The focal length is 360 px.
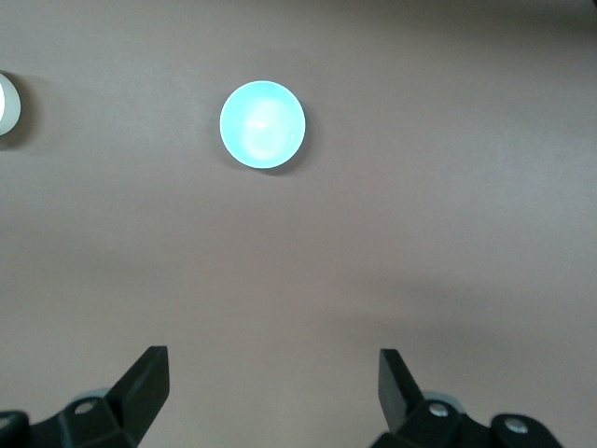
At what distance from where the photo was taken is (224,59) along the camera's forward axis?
0.53 m

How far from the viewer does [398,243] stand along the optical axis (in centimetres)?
55.7

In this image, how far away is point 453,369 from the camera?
0.58 meters

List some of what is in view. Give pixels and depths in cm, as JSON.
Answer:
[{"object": "blue bowl", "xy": [262, 123], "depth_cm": 53.1}]

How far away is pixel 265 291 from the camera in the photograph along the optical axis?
57.0cm

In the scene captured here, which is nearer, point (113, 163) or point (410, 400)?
point (410, 400)

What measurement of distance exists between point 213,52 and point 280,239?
29.6 cm

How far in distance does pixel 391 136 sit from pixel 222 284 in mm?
345

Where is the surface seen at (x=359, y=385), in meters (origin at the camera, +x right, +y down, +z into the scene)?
(0.095, 0.259, 0.583)

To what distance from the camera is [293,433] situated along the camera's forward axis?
59.6 cm

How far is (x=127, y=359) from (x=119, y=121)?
38.1 cm

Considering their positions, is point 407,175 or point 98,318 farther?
point 98,318

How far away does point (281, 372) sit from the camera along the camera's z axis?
585 millimetres

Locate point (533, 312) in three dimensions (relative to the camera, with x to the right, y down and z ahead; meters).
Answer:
(0.366, 0.137, 0.564)

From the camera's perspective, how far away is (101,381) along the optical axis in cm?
59.5

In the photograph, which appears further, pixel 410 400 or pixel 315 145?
pixel 315 145

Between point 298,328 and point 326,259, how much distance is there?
0.390 feet

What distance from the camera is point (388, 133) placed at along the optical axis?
54.0cm
